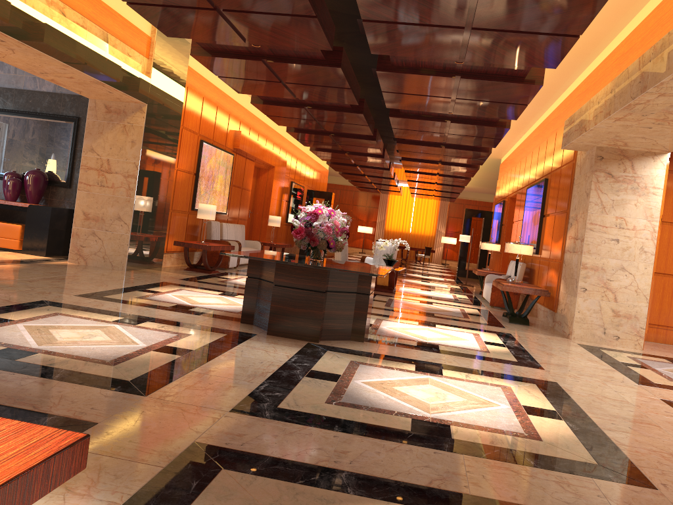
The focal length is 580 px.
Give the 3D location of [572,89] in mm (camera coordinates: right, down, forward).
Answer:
(4102, -2431, 10112)

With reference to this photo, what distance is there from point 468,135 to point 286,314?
705 cm

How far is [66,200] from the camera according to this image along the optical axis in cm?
1081

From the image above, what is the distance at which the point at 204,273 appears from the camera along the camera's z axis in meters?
10.6

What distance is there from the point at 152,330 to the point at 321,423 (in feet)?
8.08

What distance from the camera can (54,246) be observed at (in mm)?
10222

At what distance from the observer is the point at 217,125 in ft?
41.8

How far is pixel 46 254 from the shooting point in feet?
32.9

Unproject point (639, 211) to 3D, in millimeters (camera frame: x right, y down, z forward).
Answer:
(4192, -246, 8048)

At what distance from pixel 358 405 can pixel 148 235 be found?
7294mm

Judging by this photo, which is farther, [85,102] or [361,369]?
[85,102]

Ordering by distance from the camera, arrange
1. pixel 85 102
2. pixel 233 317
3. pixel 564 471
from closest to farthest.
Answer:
pixel 564 471 < pixel 233 317 < pixel 85 102

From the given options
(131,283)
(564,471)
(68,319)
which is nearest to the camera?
(564,471)

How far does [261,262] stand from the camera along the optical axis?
6.12 metres

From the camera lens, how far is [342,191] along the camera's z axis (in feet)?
110

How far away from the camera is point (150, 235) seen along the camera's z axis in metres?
10.2

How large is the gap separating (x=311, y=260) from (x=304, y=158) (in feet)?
52.4

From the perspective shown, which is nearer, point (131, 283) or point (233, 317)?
point (233, 317)

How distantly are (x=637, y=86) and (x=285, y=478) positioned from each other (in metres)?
5.07

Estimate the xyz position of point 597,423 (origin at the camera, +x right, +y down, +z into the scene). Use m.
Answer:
(1.81, 1.35, 4.05)

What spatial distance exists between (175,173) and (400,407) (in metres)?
8.25

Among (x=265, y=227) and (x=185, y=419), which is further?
(x=265, y=227)

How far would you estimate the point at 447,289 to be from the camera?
14.4 metres
